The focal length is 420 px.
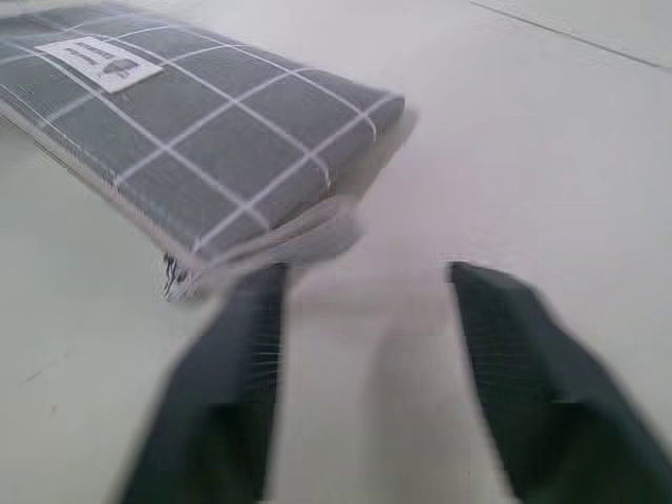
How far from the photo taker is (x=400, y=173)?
0.543 feet

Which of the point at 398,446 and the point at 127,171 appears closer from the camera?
the point at 398,446

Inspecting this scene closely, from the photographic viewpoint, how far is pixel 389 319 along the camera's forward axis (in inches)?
4.79

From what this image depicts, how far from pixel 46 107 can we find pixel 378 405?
0.497 feet

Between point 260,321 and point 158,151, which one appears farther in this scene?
point 158,151

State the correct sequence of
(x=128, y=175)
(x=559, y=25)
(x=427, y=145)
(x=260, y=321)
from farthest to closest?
(x=559, y=25), (x=427, y=145), (x=128, y=175), (x=260, y=321)

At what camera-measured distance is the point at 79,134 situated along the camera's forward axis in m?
0.141

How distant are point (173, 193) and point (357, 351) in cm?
7.5

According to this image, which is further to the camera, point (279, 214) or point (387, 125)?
point (387, 125)

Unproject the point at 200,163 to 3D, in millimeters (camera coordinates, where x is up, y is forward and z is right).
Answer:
(30, 140, -45)

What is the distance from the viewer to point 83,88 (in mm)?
156

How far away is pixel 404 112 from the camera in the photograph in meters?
0.189

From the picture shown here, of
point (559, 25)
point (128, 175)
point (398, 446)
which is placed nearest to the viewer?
point (398, 446)

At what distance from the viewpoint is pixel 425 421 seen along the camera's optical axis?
0.104 meters

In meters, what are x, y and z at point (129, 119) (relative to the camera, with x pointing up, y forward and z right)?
(0.049, 0.151, -0.074)

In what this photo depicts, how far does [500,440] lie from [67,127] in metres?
0.160

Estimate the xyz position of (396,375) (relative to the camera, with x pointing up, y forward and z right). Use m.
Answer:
(-0.033, 0.113, 0.017)

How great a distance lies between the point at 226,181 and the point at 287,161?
23 mm

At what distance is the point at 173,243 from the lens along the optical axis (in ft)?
0.410

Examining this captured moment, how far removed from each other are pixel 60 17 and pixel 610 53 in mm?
294

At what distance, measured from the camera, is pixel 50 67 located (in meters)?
0.162

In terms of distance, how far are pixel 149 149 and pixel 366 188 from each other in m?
0.078

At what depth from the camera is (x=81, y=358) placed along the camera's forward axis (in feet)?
0.426
